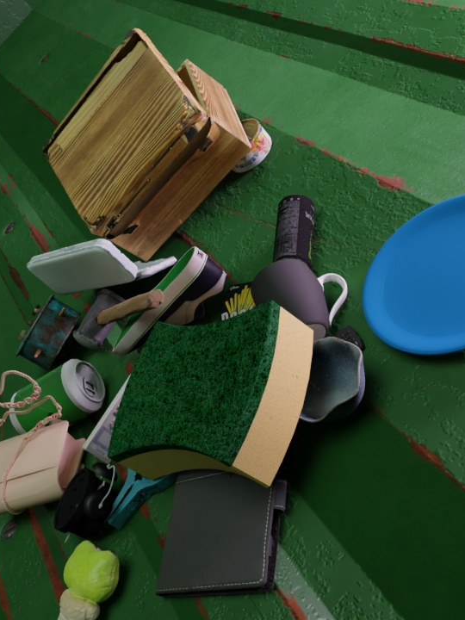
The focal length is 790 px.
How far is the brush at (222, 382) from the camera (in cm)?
95.3
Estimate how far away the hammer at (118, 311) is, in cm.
118.2
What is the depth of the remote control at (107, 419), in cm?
112.9
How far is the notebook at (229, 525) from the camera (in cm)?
93.2
